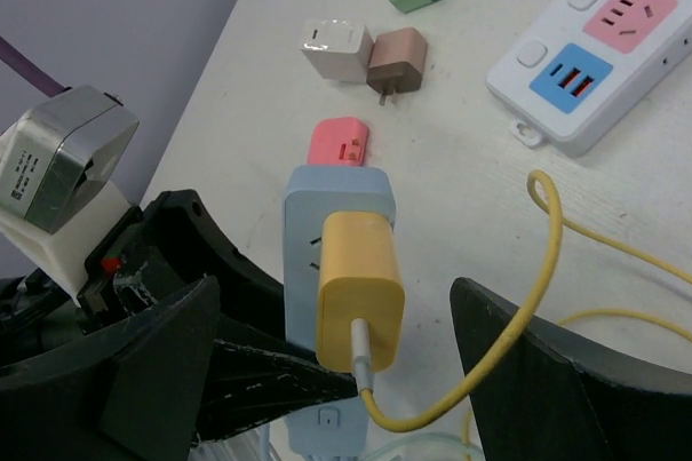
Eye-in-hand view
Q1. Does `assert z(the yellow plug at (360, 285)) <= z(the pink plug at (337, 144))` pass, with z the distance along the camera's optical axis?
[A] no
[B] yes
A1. B

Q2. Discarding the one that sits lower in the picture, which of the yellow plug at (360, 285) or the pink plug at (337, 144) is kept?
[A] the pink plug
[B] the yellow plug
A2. A

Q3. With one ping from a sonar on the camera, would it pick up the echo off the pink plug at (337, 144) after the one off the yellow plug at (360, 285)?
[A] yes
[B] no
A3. A

